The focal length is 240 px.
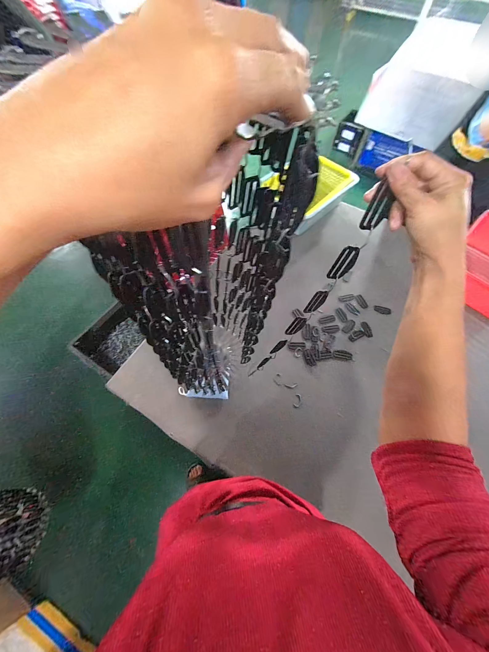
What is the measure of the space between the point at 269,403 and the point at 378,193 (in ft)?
1.983

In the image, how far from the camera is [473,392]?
89.9 cm

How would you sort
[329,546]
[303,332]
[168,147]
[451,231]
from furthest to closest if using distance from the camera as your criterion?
[303,332] > [451,231] > [329,546] > [168,147]

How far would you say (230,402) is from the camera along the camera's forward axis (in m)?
0.721

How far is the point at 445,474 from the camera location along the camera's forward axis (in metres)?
0.229

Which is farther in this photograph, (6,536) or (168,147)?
(6,536)

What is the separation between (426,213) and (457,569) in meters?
0.294

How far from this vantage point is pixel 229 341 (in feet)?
2.393

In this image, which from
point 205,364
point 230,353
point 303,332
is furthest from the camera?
point 303,332

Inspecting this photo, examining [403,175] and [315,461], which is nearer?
[403,175]

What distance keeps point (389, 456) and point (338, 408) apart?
1.590ft

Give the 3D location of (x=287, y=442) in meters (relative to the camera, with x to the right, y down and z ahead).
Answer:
(0.124, 0.337, 0.688)

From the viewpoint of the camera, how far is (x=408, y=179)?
23.8 centimetres

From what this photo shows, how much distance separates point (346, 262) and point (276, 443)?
55.6 cm

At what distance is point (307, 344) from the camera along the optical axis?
32.22 inches

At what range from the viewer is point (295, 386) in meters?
0.757

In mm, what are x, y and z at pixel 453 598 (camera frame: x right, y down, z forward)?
(149, 195, 171)

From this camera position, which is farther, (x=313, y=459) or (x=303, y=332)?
(x=303, y=332)

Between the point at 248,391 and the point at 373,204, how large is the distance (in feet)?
1.925

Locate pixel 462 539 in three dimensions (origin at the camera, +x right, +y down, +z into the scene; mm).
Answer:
(170, 167, 186)

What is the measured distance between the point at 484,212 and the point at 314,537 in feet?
4.257

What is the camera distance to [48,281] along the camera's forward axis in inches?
23.83

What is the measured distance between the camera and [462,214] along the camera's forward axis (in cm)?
21.9
